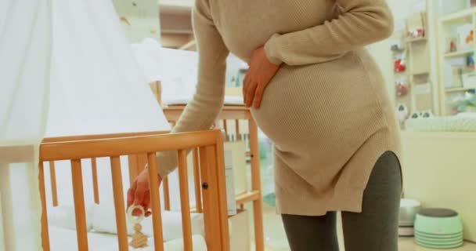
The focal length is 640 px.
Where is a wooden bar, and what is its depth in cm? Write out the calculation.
Location: (126, 146)
Edge pixels: (40, 152), (218, 133)
Size in pixels = sqrt((218 - 40)^2 + (152 - 133)^2) = 179 px
True size ≈ 40.2 cm
Distance = focal length * true size / size in pixels = 640 * 40.2 / 179 = 143.7 cm
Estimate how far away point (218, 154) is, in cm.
161.3
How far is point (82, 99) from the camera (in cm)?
225.2
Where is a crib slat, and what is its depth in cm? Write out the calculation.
Location: (197, 182)
Edge pixels: (195, 148), (199, 212)
Size in pixels = sqrt((199 - 195)^2 + (212 - 148)^2) = 64 px
True size ≈ 19.9 cm
Distance = focal length * true size / size in pixels = 640 * 19.9 / 64 = 199.0 cm
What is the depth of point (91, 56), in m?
2.21
